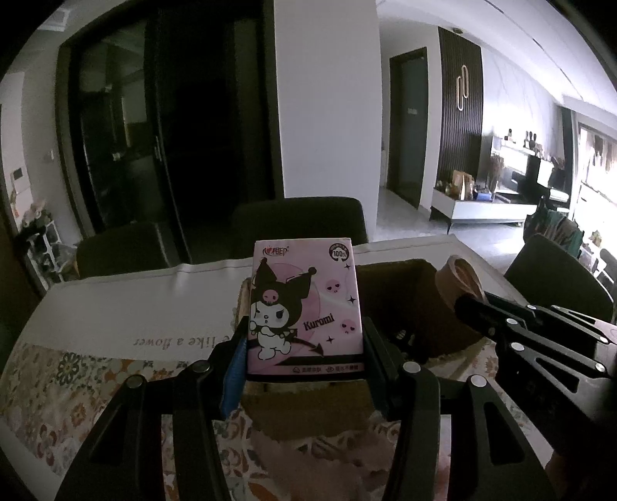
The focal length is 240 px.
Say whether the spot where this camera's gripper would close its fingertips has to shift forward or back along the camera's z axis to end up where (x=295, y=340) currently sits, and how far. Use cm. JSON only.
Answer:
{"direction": "back", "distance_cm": 3.3}

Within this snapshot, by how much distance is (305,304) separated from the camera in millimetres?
105

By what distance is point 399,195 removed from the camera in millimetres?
3272

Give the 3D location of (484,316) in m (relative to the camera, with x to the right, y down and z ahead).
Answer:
(0.103, 0.031, 0.105)

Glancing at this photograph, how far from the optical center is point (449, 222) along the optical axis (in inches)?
83.80

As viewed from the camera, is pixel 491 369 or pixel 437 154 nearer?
pixel 491 369

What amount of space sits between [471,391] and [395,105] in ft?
12.29

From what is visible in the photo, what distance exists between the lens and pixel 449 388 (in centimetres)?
6.4

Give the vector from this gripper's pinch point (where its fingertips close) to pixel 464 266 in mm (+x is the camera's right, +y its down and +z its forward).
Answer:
(109, -32, 5)

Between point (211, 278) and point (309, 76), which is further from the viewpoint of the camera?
point (309, 76)

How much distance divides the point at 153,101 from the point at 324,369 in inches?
63.10

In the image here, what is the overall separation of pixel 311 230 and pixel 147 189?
4.308 feet

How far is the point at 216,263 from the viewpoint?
1.867 ft

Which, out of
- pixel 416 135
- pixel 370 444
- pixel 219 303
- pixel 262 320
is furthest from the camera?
pixel 416 135

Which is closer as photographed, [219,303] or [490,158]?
[219,303]

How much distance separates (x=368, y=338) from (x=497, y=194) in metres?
3.25

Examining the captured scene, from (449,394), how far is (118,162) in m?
1.82

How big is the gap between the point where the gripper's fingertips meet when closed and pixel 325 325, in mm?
32

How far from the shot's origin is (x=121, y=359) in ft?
1.04

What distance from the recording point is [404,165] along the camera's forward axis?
296.9 cm

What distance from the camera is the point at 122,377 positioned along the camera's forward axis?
28.6 centimetres

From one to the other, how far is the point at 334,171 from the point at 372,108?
1.500ft

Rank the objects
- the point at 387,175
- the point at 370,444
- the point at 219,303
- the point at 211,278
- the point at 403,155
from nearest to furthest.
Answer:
the point at 370,444, the point at 219,303, the point at 211,278, the point at 403,155, the point at 387,175

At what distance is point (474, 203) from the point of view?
1967 millimetres

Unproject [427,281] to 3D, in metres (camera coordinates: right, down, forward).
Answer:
(0.156, 0.025, 0.276)

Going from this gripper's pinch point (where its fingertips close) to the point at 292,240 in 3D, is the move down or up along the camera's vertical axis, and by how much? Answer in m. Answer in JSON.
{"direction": "up", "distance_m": 0.046}

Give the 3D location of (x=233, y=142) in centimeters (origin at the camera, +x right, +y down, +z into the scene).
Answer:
(-43.4, -72.3, 125.1)
